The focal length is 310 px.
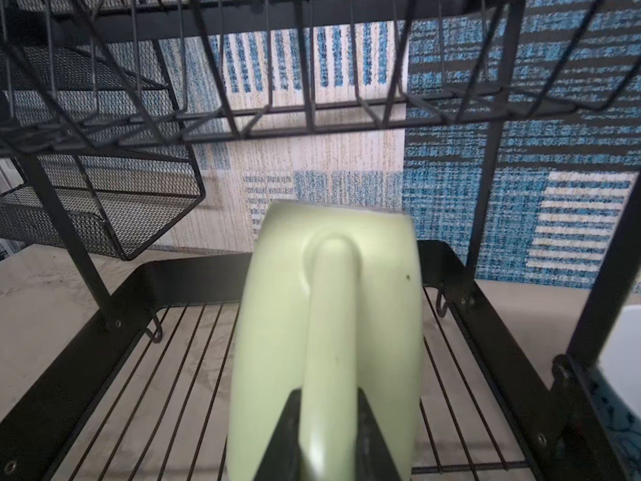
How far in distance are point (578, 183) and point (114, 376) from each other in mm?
445

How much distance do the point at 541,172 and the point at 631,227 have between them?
246 millimetres

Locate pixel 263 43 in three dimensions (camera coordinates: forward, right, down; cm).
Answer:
(31.9, -5.9, -19.1)

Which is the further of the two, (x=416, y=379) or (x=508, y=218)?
(x=508, y=218)

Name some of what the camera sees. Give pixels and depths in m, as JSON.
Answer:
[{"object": "pale green mug", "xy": [329, 296], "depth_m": 0.090}]

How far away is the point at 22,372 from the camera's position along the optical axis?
0.966ft

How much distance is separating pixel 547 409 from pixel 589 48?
10.76 inches

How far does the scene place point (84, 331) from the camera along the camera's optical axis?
8.75 inches

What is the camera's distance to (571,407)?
132mm

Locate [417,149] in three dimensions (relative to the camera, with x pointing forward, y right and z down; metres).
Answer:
(0.326, 0.104, -0.090)

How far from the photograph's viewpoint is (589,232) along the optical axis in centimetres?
31.5

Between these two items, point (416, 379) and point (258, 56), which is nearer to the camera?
point (416, 379)

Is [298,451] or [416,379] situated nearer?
[298,451]

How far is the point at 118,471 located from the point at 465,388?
0.241 m

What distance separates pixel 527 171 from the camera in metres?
0.307

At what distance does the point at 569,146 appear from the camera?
28.7 centimetres

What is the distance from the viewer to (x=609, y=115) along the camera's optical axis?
268mm

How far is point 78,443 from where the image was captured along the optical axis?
0.692 ft
